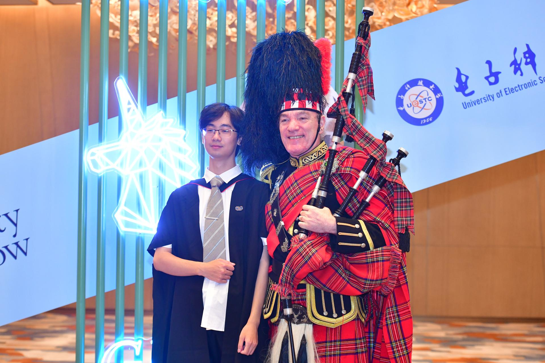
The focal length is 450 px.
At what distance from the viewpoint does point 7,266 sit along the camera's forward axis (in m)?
3.81

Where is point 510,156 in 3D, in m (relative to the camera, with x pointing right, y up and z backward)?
(1.78, 0.19, -3.34)

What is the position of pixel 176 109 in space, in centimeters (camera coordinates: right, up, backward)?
(-60, 45, -280)

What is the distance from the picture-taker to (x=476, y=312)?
475cm

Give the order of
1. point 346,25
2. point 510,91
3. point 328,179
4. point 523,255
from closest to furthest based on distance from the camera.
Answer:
point 328,179 → point 510,91 → point 346,25 → point 523,255

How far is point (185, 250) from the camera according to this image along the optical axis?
197 centimetres

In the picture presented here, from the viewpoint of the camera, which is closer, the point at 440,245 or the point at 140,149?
the point at 140,149

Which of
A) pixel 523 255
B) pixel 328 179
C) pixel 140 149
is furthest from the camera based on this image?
pixel 523 255

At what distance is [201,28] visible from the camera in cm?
274

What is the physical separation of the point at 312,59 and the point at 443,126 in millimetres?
1787

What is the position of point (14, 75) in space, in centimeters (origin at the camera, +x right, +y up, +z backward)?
(-266, 109, -462)

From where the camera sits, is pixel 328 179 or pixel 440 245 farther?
pixel 440 245

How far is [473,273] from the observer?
4762 millimetres

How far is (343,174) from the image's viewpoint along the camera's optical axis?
1.72 m

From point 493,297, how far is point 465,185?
4.00 ft

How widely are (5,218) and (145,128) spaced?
1713 mm

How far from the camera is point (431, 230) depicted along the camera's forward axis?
4.83m

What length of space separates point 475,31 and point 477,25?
1.5 inches

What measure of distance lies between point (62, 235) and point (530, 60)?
12.7ft

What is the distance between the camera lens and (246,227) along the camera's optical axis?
1985mm

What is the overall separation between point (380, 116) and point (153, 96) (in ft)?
7.57

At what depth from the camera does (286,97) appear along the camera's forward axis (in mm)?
1869

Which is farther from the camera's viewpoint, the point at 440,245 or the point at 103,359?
the point at 440,245
